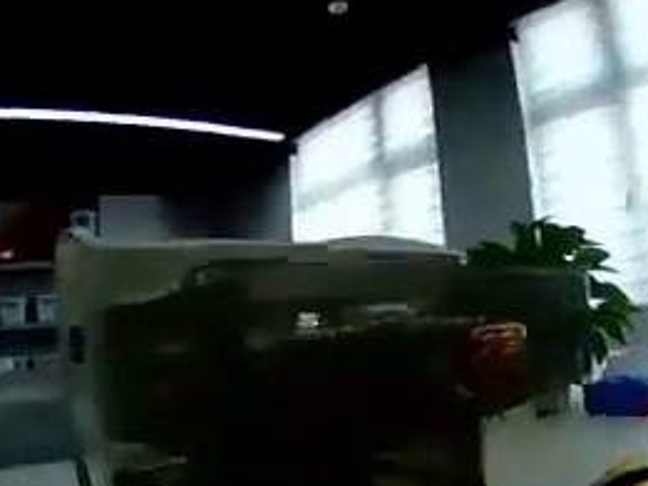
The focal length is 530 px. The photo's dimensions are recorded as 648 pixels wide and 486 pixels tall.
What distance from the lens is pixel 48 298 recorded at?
4518mm

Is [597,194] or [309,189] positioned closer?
[597,194]

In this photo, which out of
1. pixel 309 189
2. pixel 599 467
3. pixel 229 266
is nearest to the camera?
pixel 229 266

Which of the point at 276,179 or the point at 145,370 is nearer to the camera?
the point at 145,370

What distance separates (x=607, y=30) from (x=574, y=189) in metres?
0.888

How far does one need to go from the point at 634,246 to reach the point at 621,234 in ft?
0.292

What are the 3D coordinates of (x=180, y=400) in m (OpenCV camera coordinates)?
(-0.061, 0.063, 0.205)

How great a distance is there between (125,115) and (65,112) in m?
0.454

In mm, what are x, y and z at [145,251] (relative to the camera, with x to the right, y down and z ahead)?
(-75, 2, 210)

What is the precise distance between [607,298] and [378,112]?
117.94 inches

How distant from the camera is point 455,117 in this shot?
3.091m

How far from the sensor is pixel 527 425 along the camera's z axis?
2.541ft

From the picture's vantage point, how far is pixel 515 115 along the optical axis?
272.0 centimetres

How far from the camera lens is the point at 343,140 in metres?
4.022

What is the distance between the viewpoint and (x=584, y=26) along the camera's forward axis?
2393 millimetres

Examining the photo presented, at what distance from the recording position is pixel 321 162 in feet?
14.040

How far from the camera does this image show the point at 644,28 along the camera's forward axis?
6.919ft

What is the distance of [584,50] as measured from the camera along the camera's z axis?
2398mm

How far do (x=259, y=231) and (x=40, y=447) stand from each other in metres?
4.214

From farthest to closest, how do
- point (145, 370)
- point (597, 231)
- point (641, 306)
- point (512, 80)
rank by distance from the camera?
point (512, 80) → point (597, 231) → point (641, 306) → point (145, 370)

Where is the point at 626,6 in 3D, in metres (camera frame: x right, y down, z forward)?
(1.467, -1.295, 2.179)

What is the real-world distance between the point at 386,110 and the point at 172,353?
3609mm

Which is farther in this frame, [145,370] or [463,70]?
[463,70]
